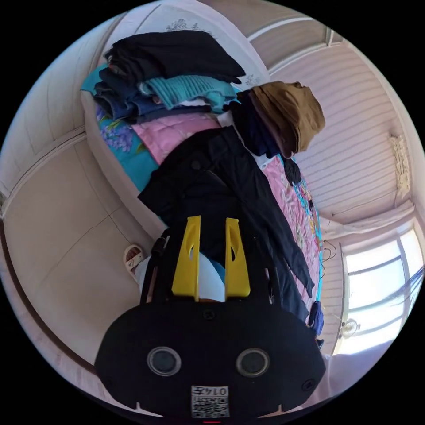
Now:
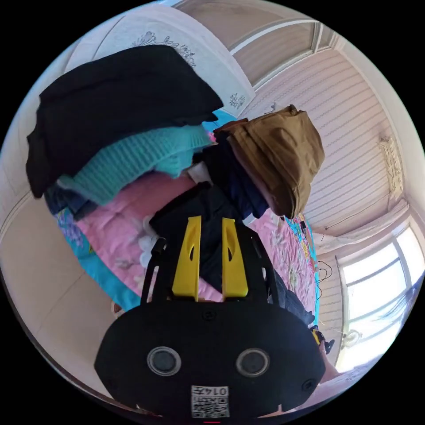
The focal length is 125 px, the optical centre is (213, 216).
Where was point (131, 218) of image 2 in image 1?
[179, 130]
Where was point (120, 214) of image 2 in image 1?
[171, 127]
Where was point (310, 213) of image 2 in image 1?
[318, 197]
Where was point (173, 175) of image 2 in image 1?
[215, 104]
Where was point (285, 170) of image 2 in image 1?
[289, 114]
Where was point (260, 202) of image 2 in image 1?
[272, 144]
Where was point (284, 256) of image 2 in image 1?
[292, 215]
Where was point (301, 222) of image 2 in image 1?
[309, 201]
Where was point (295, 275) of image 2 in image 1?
[302, 238]
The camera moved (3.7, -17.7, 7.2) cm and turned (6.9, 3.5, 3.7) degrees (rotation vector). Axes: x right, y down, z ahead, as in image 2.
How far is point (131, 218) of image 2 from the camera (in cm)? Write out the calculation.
In image 1: (179, 130)
Lens distortion: too large to triangulate
Depth by eye ≈ 20.2 cm
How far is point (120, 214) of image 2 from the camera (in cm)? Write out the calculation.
In image 1: (171, 127)
Lens distortion: too large to triangulate
Depth by eye ≈ 19.1 cm
